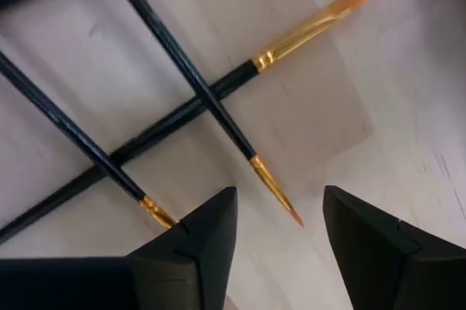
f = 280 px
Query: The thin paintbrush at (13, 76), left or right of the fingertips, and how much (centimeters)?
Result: I'd say 8.5 centimeters left.
